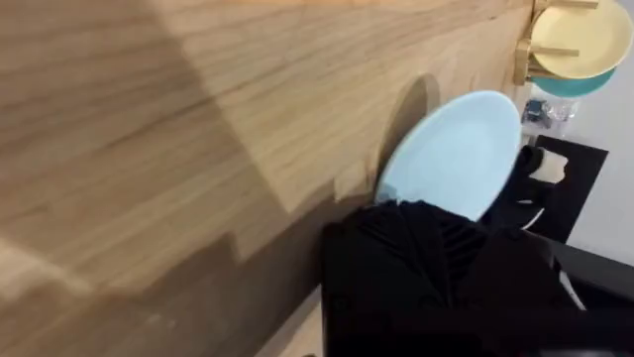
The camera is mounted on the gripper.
> Tell me which of the spot at pixel (60, 121) and the spot at pixel (558, 40) sits nearer to the lens.
The spot at pixel (60, 121) sits closer.
> Tell me which of the spot at pixel (324, 236) and the spot at pixel (551, 168) sits nearer to the lens.
The spot at pixel (324, 236) sits closer.
> Tell me which of the spot at pixel (574, 175) and the spot at pixel (29, 286) sits nearer to the lens.
The spot at pixel (29, 286) sits closer.
